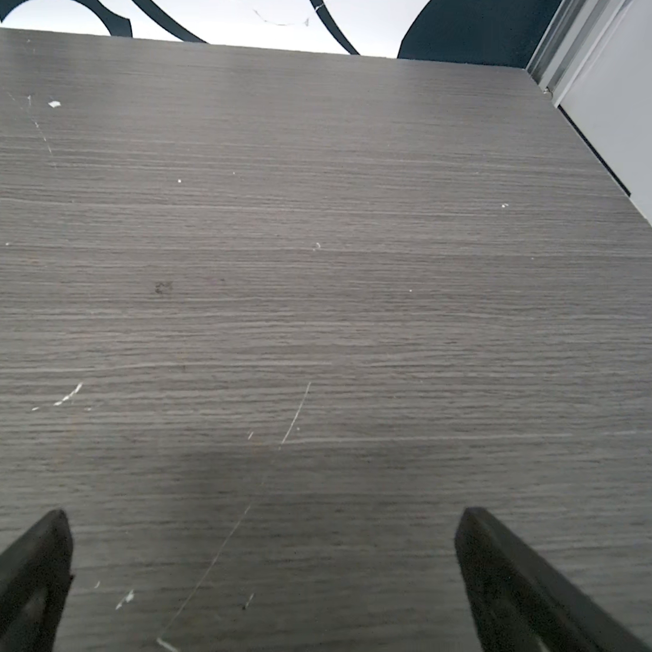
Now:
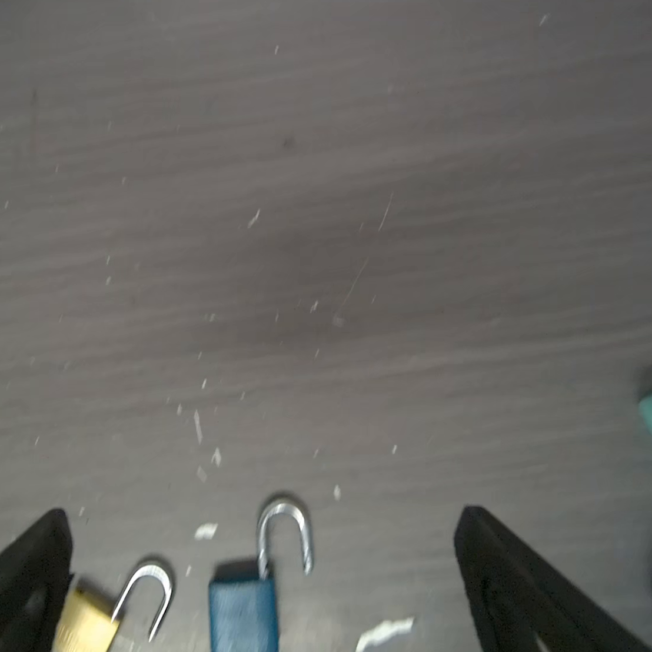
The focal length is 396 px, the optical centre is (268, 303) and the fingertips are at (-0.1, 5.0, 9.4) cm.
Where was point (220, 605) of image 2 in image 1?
out of view
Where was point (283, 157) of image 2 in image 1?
[149, 307]
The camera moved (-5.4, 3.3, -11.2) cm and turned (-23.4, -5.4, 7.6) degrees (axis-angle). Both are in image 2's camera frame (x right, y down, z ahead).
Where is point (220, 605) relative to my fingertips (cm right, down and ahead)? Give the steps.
Match in image 1: out of view, so can't triangulate
Depth by eye: about 21.7 cm
Right of the camera: about -2.6 cm
Down from the camera: about 15.5 cm
From the fingertips = (right, down, depth) - fingertips = (-2.6, 15.5, 21.7) - (-0.1, 5.0, 9.4) = (-2.5, 10.5, 12.3) cm
Between the fingers? no
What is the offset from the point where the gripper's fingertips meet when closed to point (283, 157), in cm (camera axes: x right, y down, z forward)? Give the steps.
Match in image 1: (149, 307)
Lens distortion: small
With the camera's turn undone = (149, 307) rotated by (23.4, 5.4, -7.6) degrees = (172, 154)
Shift in x = 172 - 283 = -111 px
Pixels from centre = 172 - 268 = -96 px
Depth = (focal length * move right - pixels from centre * move ahead) / shift = (396 * (-5.4) - (-96) * (-11.2)) / (-111) = (-2138.4 - 1075.2) / (-111) = -3213.6 / (-111) = 29.0 cm
Right of the camera: about 1.1 cm
Down from the camera: about -10.0 cm
From the fingertips = (right, down, depth) - fingertips = (1.1, -10.0, 29.0) - (-0.1, 5.0, 9.4) = (1.2, -15.0, 19.6) cm
Between the fingers? no
